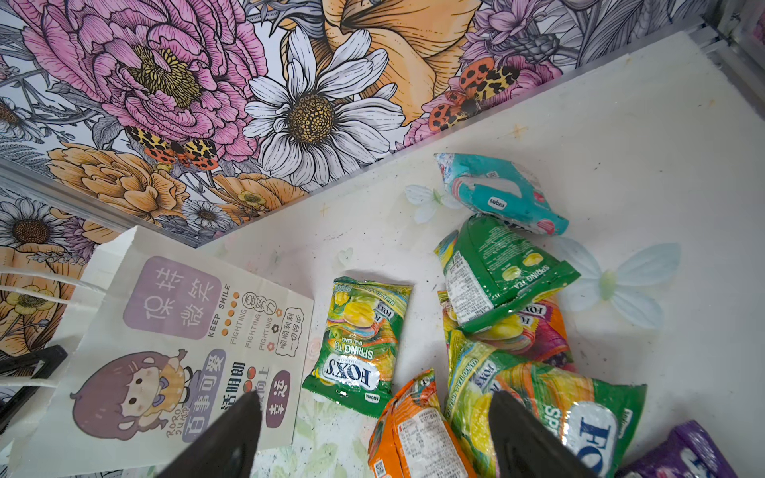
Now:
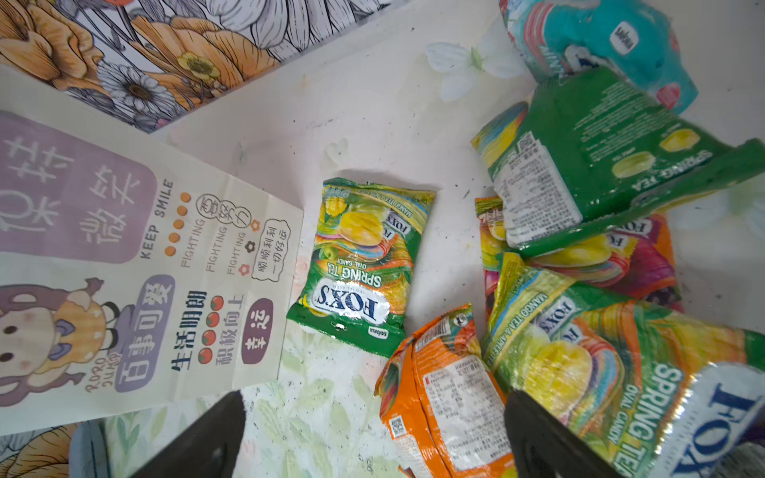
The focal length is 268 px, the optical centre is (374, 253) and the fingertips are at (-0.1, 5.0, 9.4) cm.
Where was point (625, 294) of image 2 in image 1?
[528, 358]
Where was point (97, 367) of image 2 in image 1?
[175, 416]
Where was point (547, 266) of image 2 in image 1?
[483, 339]
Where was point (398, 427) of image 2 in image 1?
[380, 469]
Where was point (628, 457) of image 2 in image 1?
out of view
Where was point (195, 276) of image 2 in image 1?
[238, 351]
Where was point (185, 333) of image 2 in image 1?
[229, 396]
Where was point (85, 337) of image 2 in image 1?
[173, 391]
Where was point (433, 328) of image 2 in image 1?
[408, 389]
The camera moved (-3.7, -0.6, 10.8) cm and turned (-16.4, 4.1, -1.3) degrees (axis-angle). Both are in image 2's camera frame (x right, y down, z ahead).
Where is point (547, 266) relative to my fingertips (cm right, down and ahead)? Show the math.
Same point in image 1: (483, 339)
Lens distortion: small
Corrected for the turn = (483, 339) rotated by (16.4, -4.1, 1.3) degrees = (456, 260)
Disparity in x = 456 - 547 = -91 px
Pixels from centre = 456 - 374 = 82 px
Depth = (focal length × move right - pixels from centre × move ahead) / disparity = (268 × (-3.7) - 82 × 10.8) / (-91) = (-991.6 - 885.6) / (-91) = -1877.2 / (-91) = 20.6 cm
Right of the camera = (x - centre x) × depth / focal length = (547 - 374) × 20.6 / 268 = 13.3 cm
Down from the camera = (y - centre y) × depth / focal length = (266 - 253) × 20.6 / 268 = 1.0 cm
From the fingertips = (right, down, depth) - fingertips = (13.3, 1.0, 20.6) - (-0.1, 5.0, 9.4) = (13.4, -4.0, 11.2) cm
Between the fingers? no
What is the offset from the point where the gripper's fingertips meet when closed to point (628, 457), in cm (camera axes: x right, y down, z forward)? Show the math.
Same point in image 1: out of view, so can't triangulate
Depth ≈ 16.3 cm
Right of the camera ≈ 15.5 cm
Down from the camera ≈ 11.6 cm
From the fingertips = (right, down, depth) - fingertips = (15.5, 11.6, 16.3) - (-0.1, 5.0, 9.4) = (15.6, 6.6, 6.9) cm
Between the fingers? no
